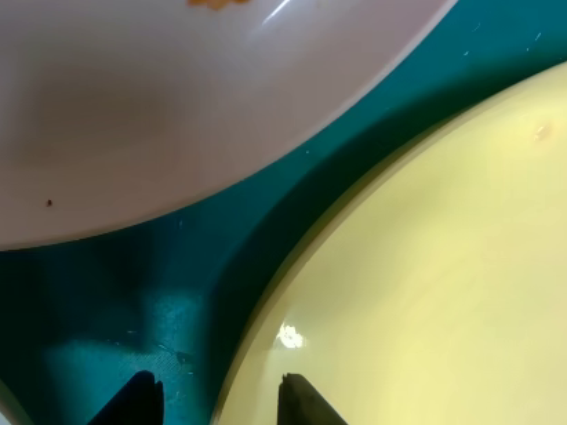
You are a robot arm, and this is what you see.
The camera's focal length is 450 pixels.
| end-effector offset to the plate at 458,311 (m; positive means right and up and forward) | (0.06, 0.01, 0.01) |
